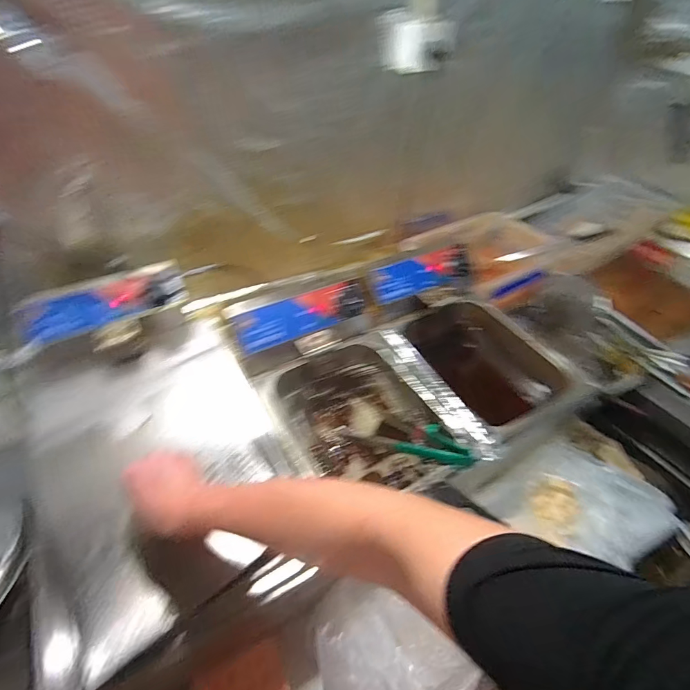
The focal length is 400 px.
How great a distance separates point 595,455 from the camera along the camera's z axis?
833 mm

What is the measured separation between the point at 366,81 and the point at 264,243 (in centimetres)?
41.4

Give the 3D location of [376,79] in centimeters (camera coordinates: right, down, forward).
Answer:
(6.6, -55.9, 84.0)

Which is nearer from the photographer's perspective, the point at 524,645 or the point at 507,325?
the point at 524,645

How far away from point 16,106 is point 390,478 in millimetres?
799

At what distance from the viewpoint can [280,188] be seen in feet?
3.03

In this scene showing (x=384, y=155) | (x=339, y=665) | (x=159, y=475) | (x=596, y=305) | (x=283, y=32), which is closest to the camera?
(x=159, y=475)

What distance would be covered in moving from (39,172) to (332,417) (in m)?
0.64

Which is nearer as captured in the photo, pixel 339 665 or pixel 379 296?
pixel 339 665

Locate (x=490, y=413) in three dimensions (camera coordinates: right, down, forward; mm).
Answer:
(353, 164, 985)

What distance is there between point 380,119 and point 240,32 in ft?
1.11

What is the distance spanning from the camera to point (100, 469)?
56.3cm

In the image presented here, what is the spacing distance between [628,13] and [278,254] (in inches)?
41.28

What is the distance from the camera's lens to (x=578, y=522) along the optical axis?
727mm

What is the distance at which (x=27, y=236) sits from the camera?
65.7 centimetres

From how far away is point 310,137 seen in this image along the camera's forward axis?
87.9 centimetres

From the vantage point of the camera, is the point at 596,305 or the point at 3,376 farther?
the point at 596,305

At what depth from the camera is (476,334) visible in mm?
949

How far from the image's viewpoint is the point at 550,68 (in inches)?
44.51

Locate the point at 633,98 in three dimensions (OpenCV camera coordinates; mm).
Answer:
(798, -683, 1118)

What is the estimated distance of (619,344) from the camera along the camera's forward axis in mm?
1029

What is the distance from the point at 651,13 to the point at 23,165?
1.40 meters

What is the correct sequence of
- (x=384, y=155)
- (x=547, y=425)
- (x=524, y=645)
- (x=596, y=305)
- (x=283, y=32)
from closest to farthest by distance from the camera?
(x=524, y=645) → (x=283, y=32) → (x=547, y=425) → (x=384, y=155) → (x=596, y=305)
